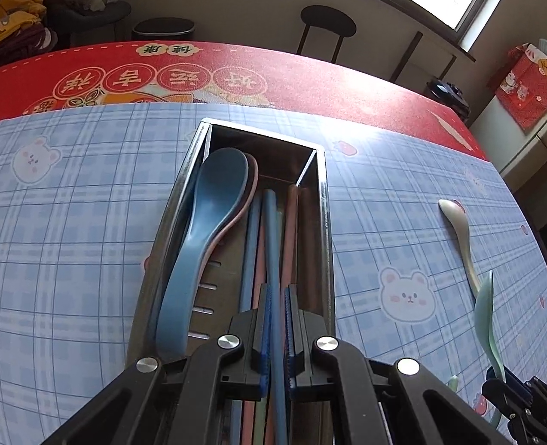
1. closer one? point (276, 19) / point (122, 291)
Point (122, 291).
2. closer one? point (351, 323) / point (407, 138)
Point (351, 323).
3. Distance of point (378, 350) from the lens? In cm, please.
Around 16.4 cm.
4. depth of point (129, 259)
In cm, please.
Around 15.3 cm.
5. distance from point (276, 19) to point (407, 138)? In cm, please.
Around 92.7 cm.
6. Point (350, 333): more than 30 cm from the lens or not? Yes or no?
No.
